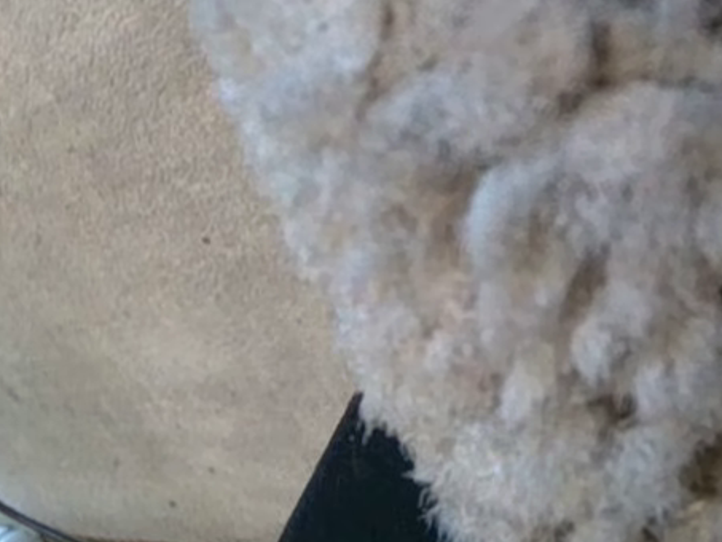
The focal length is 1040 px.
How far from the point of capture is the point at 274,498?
63.1cm

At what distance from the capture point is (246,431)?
0.597 metres

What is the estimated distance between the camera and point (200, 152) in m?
0.461

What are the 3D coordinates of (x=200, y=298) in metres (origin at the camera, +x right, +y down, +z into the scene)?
(-0.075, 0.012, 0.537)

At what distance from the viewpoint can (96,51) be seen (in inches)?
18.01

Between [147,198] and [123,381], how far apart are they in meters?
0.174

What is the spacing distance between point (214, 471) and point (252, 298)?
7.16 inches

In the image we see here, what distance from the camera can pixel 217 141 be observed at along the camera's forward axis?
1.470 ft

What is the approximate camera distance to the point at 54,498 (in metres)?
0.840

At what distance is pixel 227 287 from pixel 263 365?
49 millimetres

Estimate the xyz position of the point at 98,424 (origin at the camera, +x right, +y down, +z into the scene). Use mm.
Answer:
(-158, 94, 708)

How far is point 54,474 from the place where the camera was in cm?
80.6

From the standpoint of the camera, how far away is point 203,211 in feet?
1.600

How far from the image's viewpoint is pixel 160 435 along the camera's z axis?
0.666m

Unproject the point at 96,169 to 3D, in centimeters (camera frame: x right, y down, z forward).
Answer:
(-11.9, -4.8, 51.6)
